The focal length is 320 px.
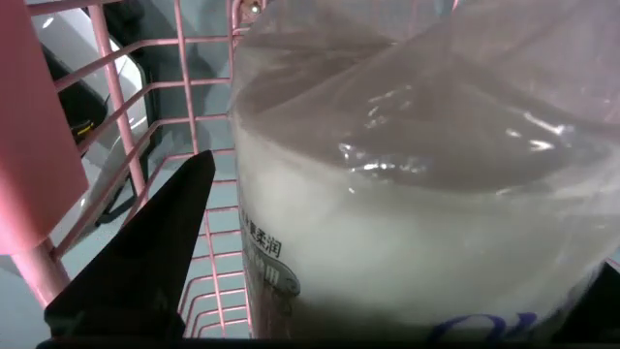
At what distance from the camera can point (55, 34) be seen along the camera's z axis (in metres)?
0.449

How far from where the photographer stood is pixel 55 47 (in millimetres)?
460

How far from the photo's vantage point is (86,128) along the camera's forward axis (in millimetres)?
553

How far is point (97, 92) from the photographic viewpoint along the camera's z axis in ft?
1.637

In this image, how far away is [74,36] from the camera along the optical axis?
17.72 inches
